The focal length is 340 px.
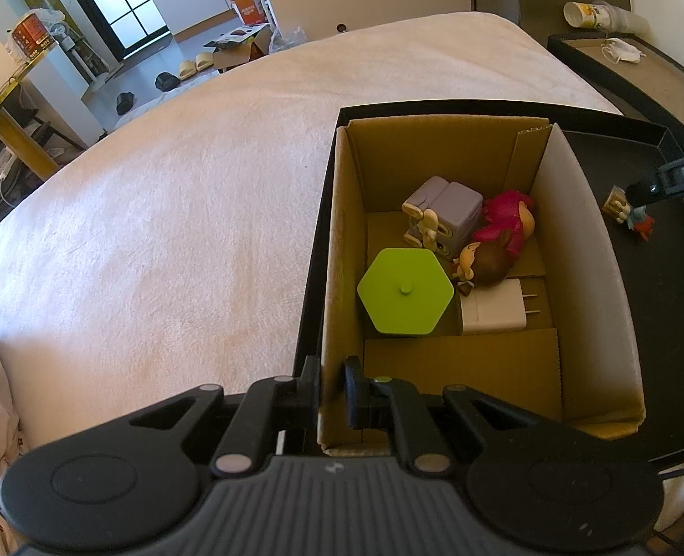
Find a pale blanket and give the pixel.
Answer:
(178, 206)

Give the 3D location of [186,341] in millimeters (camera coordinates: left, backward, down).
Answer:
(142, -285, 58)

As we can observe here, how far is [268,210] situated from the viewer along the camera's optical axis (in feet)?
1.115

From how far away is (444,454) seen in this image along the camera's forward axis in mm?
61

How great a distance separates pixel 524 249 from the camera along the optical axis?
24.6cm

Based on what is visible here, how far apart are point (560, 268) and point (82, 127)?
2.086m

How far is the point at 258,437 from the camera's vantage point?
6.5cm

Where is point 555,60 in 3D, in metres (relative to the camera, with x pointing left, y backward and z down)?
(-0.329, -0.363, -0.334)

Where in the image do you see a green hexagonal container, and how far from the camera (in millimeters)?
[404,293], 204 millimeters

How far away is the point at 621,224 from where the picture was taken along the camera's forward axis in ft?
0.813

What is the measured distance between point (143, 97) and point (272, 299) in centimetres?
211.6

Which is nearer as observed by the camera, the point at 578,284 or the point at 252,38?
the point at 578,284

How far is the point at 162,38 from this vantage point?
218.6 cm

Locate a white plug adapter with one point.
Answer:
[493,311]

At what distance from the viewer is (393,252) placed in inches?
8.44

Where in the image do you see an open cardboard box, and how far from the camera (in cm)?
[343,233], 18.6 cm

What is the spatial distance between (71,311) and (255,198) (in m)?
0.299

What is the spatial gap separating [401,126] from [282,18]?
1.435 metres

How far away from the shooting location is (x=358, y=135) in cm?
22.6

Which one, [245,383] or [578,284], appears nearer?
[578,284]

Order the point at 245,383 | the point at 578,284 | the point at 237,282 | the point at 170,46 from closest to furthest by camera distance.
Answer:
1. the point at 578,284
2. the point at 245,383
3. the point at 237,282
4. the point at 170,46

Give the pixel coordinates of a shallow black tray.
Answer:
(666, 297)
